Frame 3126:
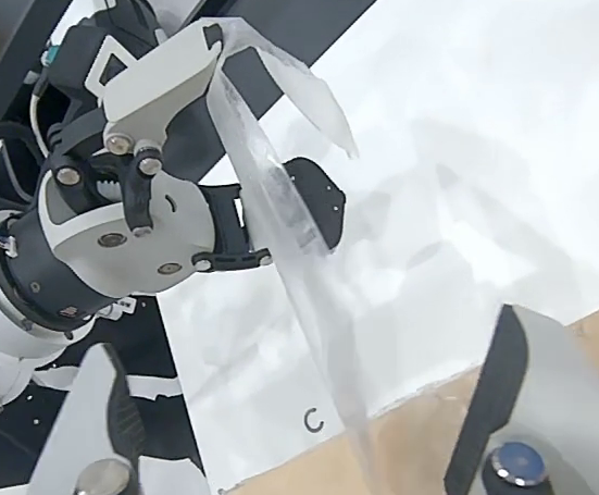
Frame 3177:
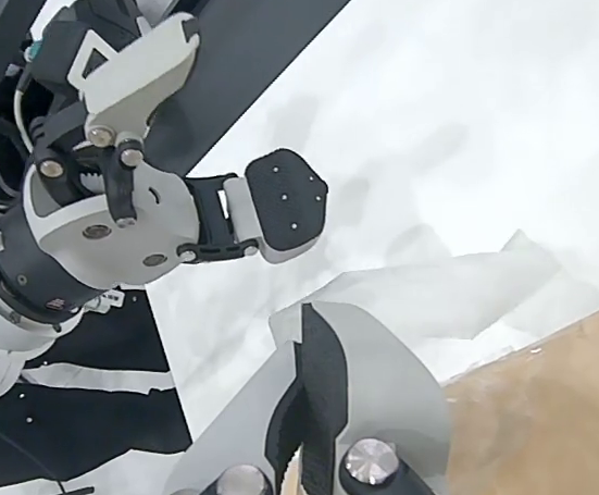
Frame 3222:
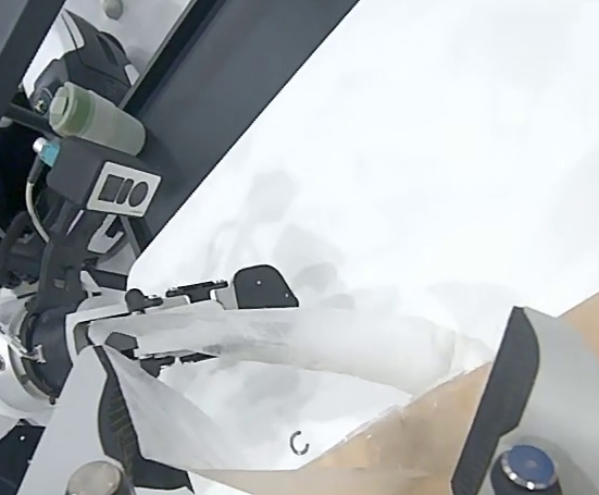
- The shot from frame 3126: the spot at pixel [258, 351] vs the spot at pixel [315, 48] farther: The spot at pixel [315, 48]
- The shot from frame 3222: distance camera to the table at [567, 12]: 0.332 metres
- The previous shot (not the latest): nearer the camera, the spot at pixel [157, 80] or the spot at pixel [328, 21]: The spot at pixel [157, 80]
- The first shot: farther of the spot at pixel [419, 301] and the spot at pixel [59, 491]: The spot at pixel [419, 301]
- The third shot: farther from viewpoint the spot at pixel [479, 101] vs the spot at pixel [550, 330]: The spot at pixel [479, 101]
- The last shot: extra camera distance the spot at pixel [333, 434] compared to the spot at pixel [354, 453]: 0.191 metres
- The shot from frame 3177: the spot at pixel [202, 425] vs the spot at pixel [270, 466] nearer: The spot at pixel [270, 466]
